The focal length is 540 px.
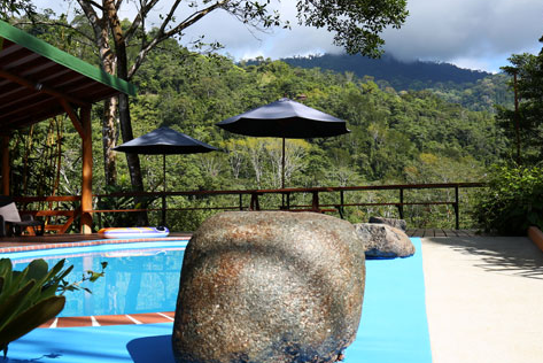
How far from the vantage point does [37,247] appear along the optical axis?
21.7 ft

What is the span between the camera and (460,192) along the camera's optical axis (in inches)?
1688

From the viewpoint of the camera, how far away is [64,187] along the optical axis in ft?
67.0

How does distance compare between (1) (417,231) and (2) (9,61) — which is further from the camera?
(1) (417,231)

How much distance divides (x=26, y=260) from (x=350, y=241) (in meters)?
5.32

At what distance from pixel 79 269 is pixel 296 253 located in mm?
4826

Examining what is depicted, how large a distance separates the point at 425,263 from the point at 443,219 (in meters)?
32.8

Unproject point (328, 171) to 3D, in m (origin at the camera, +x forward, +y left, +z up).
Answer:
(36.11, -3.76, 0.61)

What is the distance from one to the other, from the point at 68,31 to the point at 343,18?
7.75 metres

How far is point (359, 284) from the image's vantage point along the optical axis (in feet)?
8.36

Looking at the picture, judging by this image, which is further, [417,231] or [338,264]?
[417,231]

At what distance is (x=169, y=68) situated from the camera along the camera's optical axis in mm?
33569

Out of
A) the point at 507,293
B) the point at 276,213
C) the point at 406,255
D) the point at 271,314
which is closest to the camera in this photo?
the point at 271,314

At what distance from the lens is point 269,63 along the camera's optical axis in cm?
4295

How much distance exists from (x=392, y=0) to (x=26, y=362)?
12113 mm

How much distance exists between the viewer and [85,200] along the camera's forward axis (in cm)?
885

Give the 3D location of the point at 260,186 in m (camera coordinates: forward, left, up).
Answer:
(34.67, 0.78, -0.36)

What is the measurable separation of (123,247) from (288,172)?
27.9m

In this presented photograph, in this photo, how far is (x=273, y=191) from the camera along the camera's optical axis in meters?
9.33

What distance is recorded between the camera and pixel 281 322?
2.11 meters

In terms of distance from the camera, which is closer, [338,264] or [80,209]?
[338,264]

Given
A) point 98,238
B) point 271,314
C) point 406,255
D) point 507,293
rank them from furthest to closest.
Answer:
1. point 98,238
2. point 406,255
3. point 507,293
4. point 271,314

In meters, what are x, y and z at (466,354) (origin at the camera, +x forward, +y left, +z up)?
(3.19, -1.14, -1.01)
